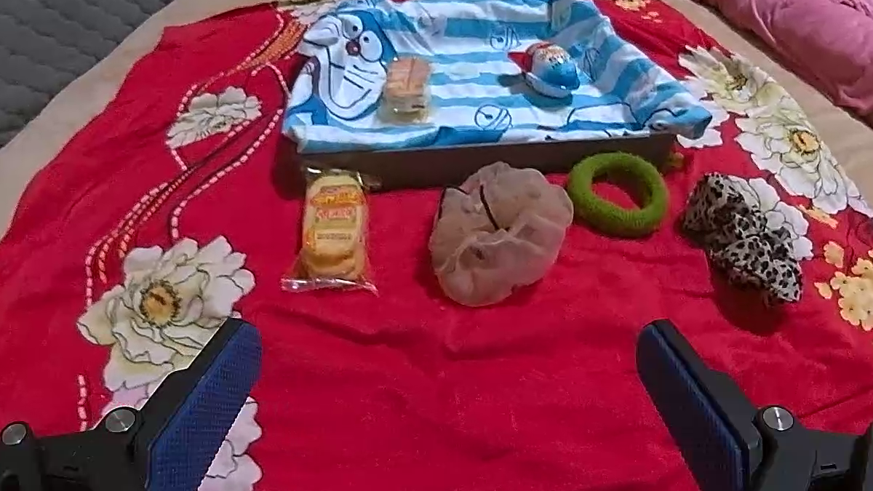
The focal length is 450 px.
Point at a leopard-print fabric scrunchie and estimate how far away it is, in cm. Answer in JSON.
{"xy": [744, 240], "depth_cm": 23.9}
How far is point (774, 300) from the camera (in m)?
0.217
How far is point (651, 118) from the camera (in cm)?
35.5
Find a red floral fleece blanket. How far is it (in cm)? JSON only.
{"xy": [460, 422], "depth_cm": 19.1}
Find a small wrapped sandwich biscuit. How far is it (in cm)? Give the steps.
Location: (407, 91)
Opposite edges: (384, 88), (428, 91)
Apparent span = sqrt((428 - 384)^2 + (91 - 88)^2) = 44 px
True span ≈ 3.8 cm
Distance = focal length * true span / apparent span = 450 * 3.8 / 44 = 38.9 cm
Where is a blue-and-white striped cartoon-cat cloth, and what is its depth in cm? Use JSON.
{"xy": [472, 79], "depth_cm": 43.8}
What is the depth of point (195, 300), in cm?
23.3
